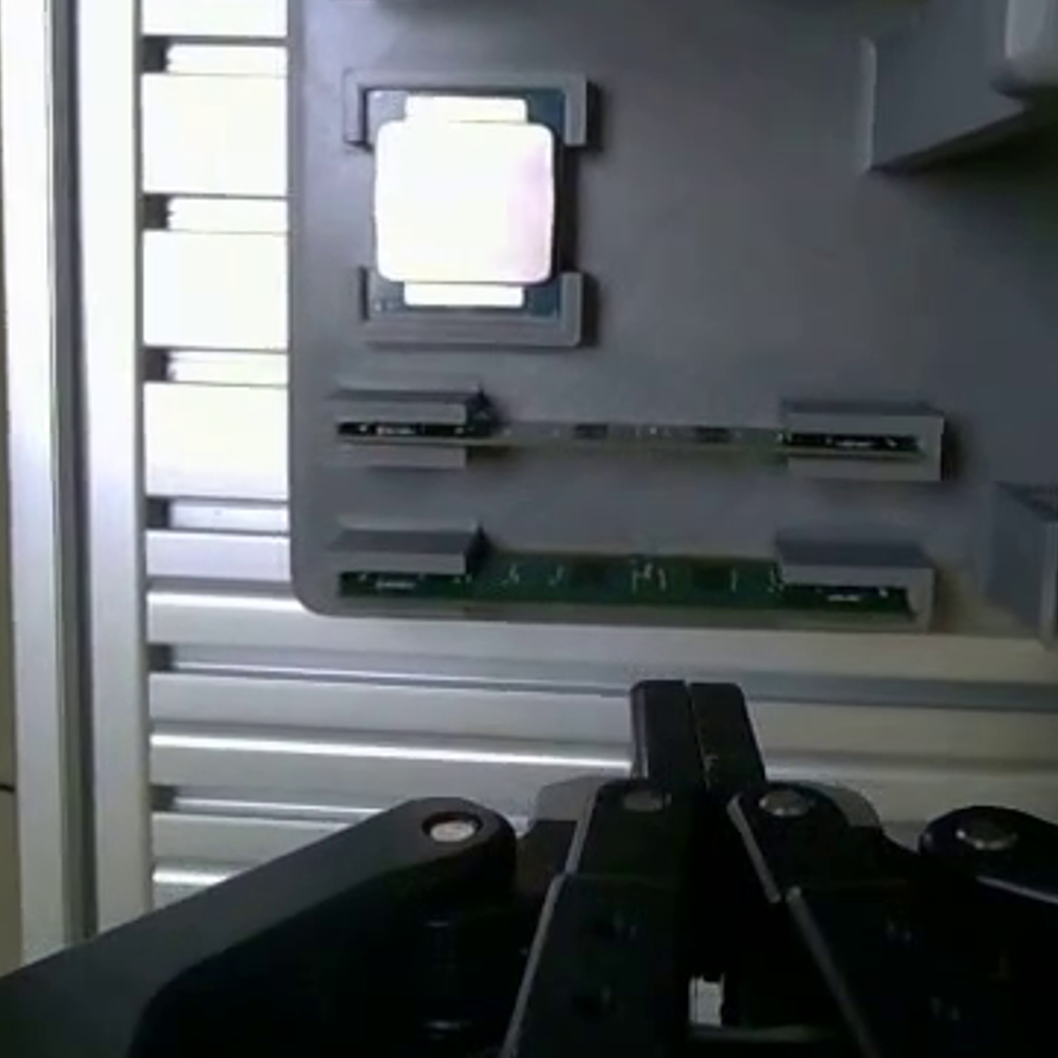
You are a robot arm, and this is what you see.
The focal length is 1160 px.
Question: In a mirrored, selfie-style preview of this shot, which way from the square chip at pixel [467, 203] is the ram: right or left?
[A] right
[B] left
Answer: B

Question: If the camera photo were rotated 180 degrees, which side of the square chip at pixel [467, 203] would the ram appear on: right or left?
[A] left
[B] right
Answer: A

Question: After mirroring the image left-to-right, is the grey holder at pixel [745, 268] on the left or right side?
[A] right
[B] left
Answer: B

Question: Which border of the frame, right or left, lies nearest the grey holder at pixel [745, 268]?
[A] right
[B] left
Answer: A

